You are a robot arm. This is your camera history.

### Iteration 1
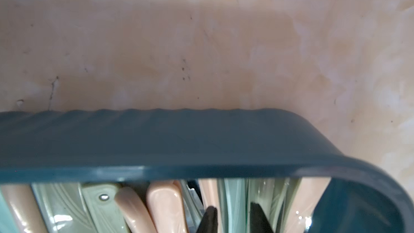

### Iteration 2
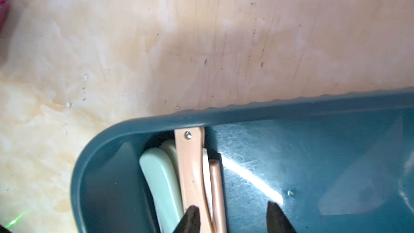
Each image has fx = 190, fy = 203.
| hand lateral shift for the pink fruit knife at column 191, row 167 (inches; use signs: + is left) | +1.2 |
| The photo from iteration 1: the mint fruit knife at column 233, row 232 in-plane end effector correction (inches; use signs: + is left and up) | +0.1, -1.3 |
